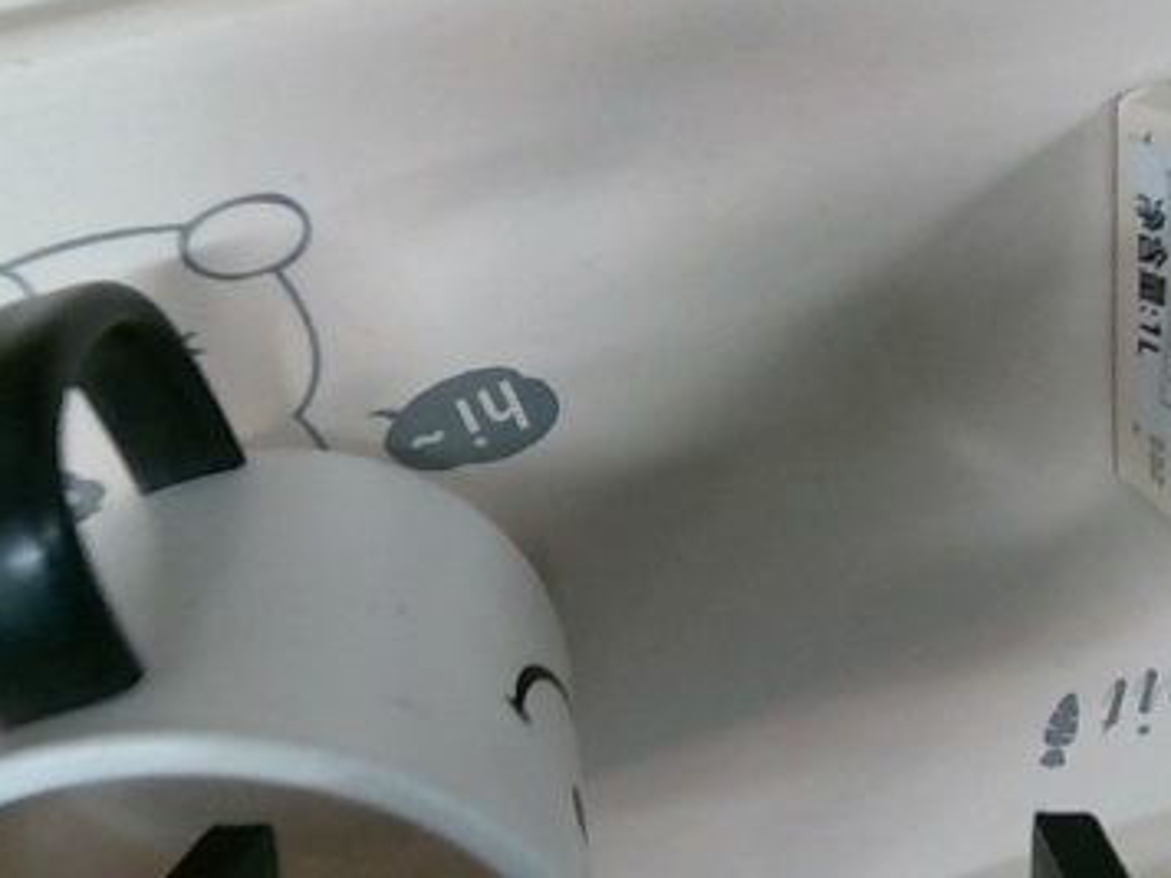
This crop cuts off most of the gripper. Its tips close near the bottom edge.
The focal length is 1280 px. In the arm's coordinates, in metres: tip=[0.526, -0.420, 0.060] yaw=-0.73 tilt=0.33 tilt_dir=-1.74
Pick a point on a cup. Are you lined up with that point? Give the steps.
Cup: at (205, 711)
Going straight down, the gripper lands at: (618, 597)
Error right in the image: about -0.047 m
Error up in the image: about 0.039 m (measured in the arm's xy plane; from this camera angle, the point appears below the landing spot)
Image right, in the arm's axes = (cos(yaw), sin(yaw)) = (cos(-0.73), sin(-0.73)) = (0.745, -0.667)
Image up, in the arm's axes = (-sin(yaw), cos(yaw)) = (0.667, 0.745)
Move = error right * image right + error up * image up = -0.047 * (0.745, -0.667) + 0.039 * (0.667, 0.745) = (-0.009, 0.060) m
Target = tip + move = (0.526, -0.420) + (-0.009, 0.060) = (0.517, -0.360) m
Length of the move = sqrt((-0.009)^2 + 0.060^2) = 0.061 m
Lined up (within 0.02 m)? 0.061 >= 0.02, so no
